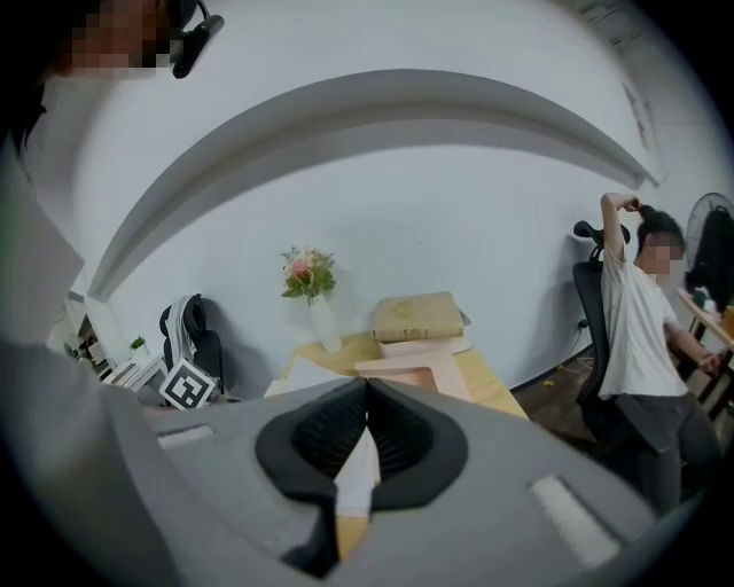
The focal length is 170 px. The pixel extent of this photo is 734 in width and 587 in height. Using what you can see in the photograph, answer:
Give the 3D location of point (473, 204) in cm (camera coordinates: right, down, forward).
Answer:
(34.9, -28.8, 48.6)

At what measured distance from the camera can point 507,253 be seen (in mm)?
537

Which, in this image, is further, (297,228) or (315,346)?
(315,346)

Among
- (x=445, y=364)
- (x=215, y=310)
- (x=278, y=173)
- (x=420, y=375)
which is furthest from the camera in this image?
(x=215, y=310)

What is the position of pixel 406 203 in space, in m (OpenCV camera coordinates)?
(0.120, -0.271, 0.492)

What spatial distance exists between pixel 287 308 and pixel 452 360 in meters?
0.562

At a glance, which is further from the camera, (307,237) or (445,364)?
(307,237)

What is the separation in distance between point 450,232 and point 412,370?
43.8 centimetres

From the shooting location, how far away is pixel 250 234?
517mm

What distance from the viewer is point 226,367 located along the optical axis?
0.728 meters

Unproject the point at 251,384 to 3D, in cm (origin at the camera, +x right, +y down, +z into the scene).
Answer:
(-62.1, 50.1, 76.2)

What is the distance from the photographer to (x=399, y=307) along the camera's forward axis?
48.6cm

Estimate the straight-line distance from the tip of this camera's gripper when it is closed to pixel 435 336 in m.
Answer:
0.326

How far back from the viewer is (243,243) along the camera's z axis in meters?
0.526

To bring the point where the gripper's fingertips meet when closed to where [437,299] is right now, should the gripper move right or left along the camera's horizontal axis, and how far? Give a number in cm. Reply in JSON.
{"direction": "right", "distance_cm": 20.8}

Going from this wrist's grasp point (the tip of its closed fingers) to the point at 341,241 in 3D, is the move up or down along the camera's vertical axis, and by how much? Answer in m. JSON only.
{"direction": "up", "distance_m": 0.212}

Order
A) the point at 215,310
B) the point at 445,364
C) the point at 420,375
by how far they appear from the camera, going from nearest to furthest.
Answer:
the point at 445,364 → the point at 420,375 → the point at 215,310

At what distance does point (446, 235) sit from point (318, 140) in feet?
1.670

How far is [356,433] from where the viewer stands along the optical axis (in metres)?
0.092

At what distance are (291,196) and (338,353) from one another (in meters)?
0.538

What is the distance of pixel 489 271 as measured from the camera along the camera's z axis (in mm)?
560

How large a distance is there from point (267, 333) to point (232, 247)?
14.35 inches

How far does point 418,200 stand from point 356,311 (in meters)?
0.424

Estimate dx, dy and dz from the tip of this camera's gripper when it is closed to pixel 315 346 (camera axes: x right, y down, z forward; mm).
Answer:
(-189, 158, 522)

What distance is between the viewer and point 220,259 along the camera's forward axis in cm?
54.2

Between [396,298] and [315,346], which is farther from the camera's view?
[315,346]

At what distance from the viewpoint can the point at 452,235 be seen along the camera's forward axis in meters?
0.522
